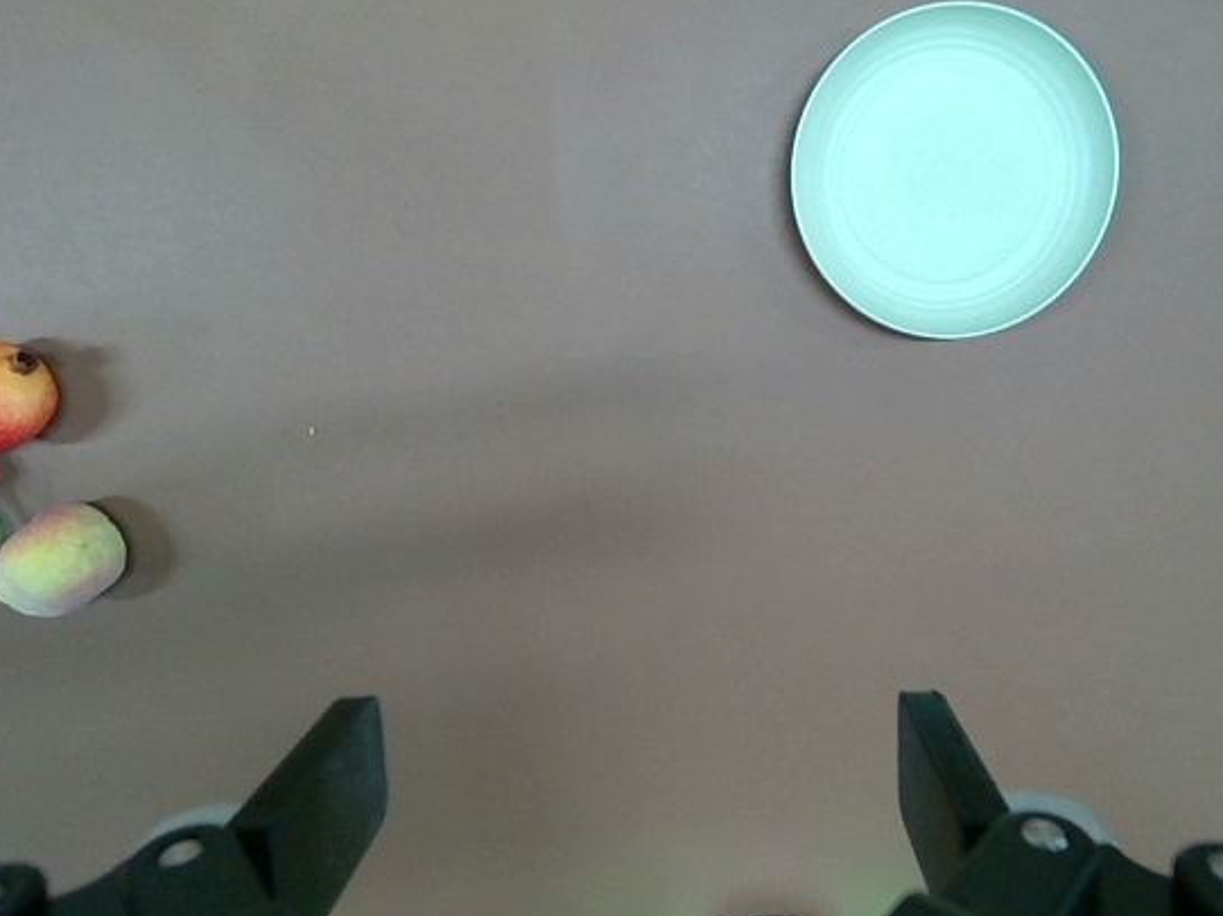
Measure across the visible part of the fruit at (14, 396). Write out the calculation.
Physical size ~ 7.2 cm
Edge pixels: (14, 347), (14, 446)
Apparent size = 446 - 347 = 99 px
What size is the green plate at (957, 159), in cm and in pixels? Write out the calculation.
Physical size ~ 22.9 cm
Edge pixels: (955, 3), (955, 338)
Apparent size = 338 - 3 = 335 px
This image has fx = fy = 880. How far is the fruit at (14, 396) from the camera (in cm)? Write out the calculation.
Depth = focal length * physical size / apparent size = 880 * 7.2 / 99 = 64.0 cm
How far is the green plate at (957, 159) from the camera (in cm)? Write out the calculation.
Depth = focal length * physical size / apparent size = 880 * 22.9 / 335 = 60.2 cm
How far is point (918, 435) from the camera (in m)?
0.650
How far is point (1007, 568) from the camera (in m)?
0.665
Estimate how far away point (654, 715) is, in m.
0.687
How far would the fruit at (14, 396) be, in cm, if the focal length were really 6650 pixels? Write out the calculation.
Depth = focal length * physical size / apparent size = 6650 * 7.2 / 99 = 483.6 cm
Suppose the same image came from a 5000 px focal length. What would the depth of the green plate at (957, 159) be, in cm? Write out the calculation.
Depth = focal length * physical size / apparent size = 5000 * 22.9 / 335 = 341.8 cm
